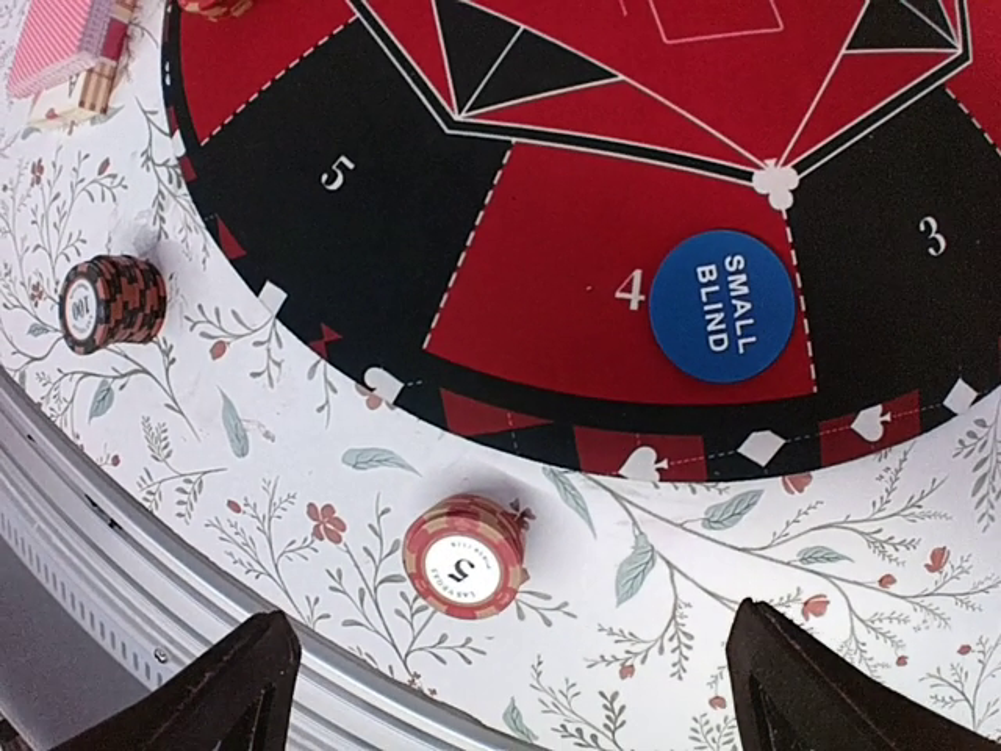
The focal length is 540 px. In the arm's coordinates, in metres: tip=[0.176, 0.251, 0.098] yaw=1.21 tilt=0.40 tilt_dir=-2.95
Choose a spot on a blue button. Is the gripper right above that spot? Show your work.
Blue button: at (721, 293)
Spot straight below the gripper: (565, 494)
Offset right in the picture ≈ 0.052 m
Offset up in the picture ≈ 0.069 m
Picture right, in the arm's axes = (cos(yaw), sin(yaw)) = (cos(1.21), sin(1.21)) = (0.353, 0.936)
Picture up, in the arm's axes = (-sin(yaw), cos(yaw)) = (-0.936, 0.353)
Move = offset right × picture right + offset up × picture up = 0.052 × (0.353, 0.936) + 0.069 × (-0.936, 0.353) = (-0.046, 0.073) m
Target = tip + move = (0.176, 0.251) + (-0.046, 0.073) = (0.130, 0.324) m
Distance to move = √((-0.046)² + 0.073²) = 0.086 m
Lined up (within 0.02 m)? 0.086 ≥ 0.02, so no
